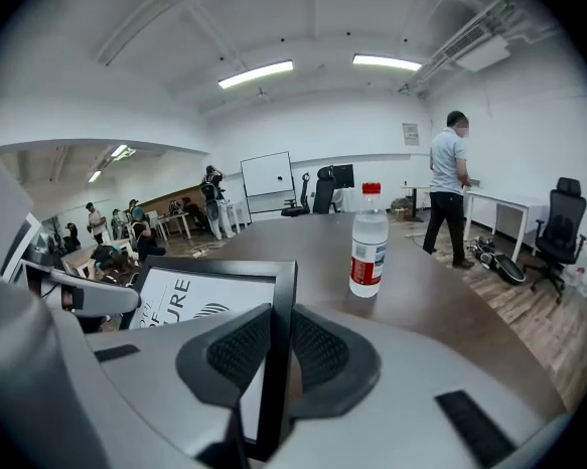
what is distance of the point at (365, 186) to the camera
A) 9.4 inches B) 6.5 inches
A
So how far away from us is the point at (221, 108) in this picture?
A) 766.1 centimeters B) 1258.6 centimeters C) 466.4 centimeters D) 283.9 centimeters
D
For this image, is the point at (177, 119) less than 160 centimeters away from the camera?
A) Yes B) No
B
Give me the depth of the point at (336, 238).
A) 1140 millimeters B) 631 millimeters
B
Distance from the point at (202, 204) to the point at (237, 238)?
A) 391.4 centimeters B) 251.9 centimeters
A
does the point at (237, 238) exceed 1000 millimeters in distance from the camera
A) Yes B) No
B
